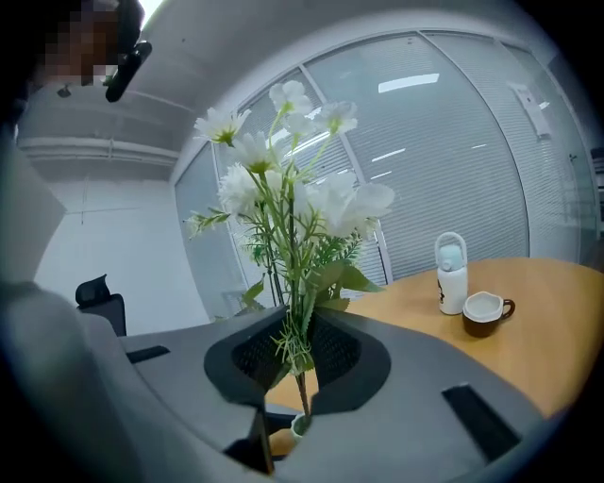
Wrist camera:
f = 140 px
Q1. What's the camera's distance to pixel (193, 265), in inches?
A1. Approx. 62 inches

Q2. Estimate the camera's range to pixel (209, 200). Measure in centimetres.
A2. Approx. 127 centimetres

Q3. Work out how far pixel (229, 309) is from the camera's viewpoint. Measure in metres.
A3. Approx. 1.38 metres

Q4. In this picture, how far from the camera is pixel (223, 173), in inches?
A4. Approx. 45 inches

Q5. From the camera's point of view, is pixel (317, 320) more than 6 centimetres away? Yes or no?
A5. Yes

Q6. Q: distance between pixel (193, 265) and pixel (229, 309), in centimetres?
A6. Approx. 77 centimetres

